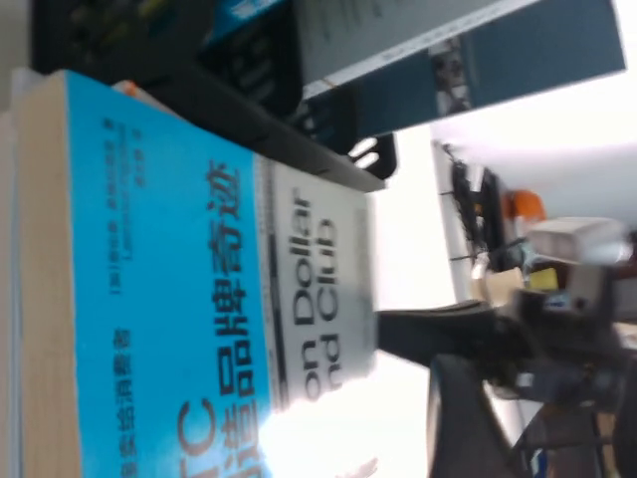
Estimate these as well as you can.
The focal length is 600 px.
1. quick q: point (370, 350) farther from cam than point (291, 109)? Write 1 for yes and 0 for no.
1
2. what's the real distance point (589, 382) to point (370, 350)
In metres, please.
0.126 meters
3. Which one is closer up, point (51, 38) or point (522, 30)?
The closer one is point (51, 38).
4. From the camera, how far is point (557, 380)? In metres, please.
It's 0.346 meters away.
